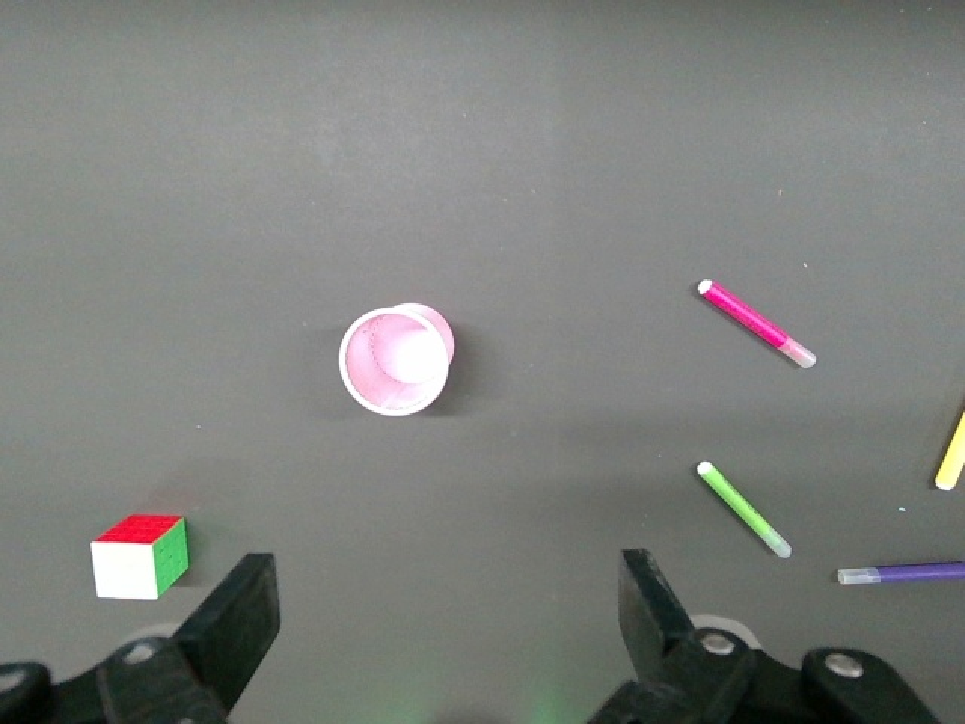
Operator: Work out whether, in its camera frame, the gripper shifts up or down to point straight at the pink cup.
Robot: Move up in the image.
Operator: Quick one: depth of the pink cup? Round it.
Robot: The camera is 57 cm from the pink cup.
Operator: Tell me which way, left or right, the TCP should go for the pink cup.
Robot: Left for the pink cup.
